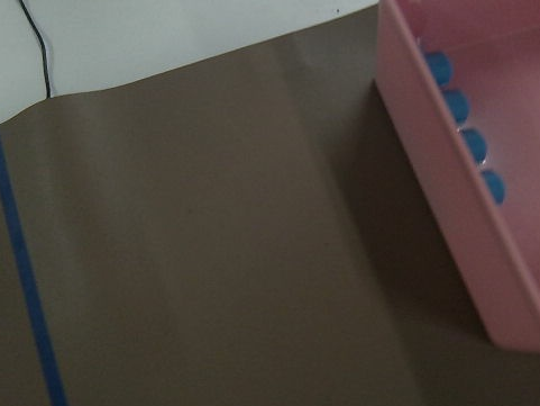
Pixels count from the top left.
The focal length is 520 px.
camera range to pixel (x=527, y=123) (cm): 37.1
pixel (x=252, y=312)–pixel (x=43, y=341) distance (cm): 13.9
viewer distance to pixel (x=291, y=378) (cm): 32.6
distance camera to pixel (x=43, y=341) (cm): 34.5
distance from pixel (x=291, y=378) to pixel (x=455, y=265) (cm): 13.0
pixel (x=336, y=6) distance to camera (cm): 54.7
